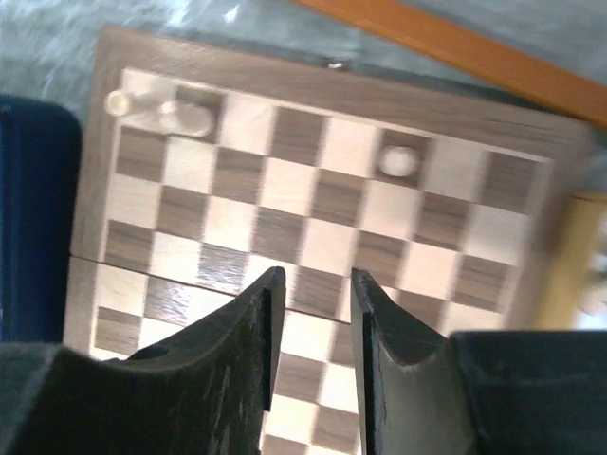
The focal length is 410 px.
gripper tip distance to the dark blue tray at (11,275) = 8.0 in
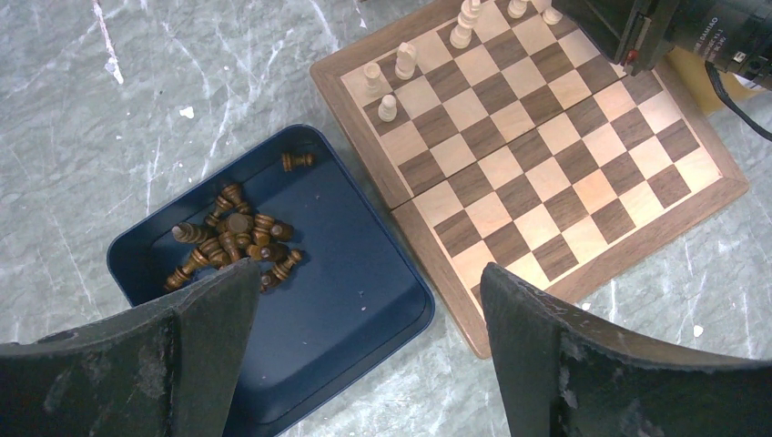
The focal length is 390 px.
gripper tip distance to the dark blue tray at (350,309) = 7.9 in
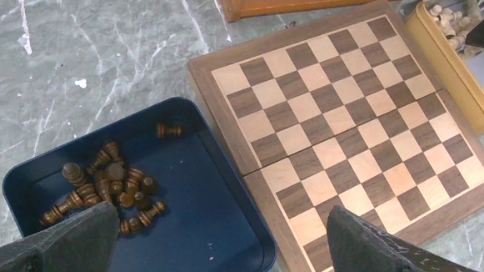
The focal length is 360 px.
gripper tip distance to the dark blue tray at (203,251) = 8.8 in
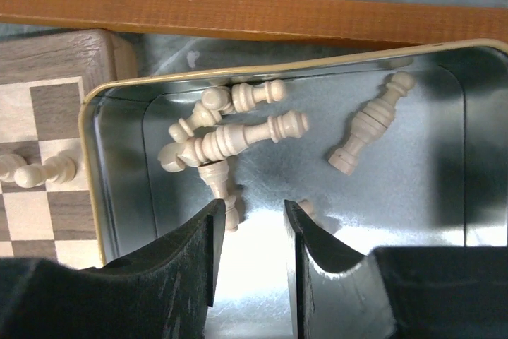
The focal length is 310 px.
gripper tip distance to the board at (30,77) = 5.8 in
